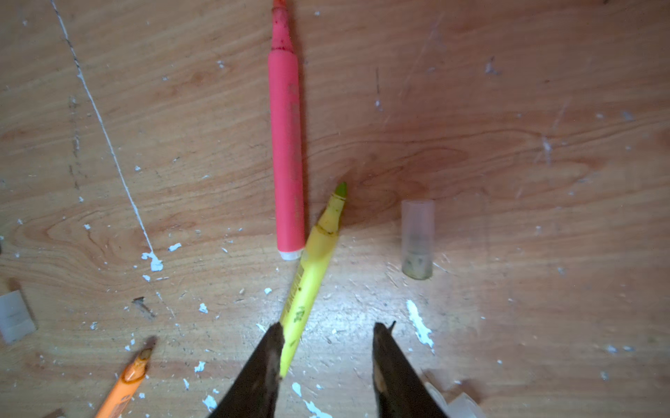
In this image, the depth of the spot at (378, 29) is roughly 0.11 m.
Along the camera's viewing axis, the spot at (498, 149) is 0.11 m out.
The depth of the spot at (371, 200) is 0.13 m.
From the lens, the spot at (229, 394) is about 0.06 m away.
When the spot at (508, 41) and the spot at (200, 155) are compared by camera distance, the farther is the spot at (200, 155).
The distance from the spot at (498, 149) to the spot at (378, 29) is 0.08 m.
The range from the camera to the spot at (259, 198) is 0.14 m.
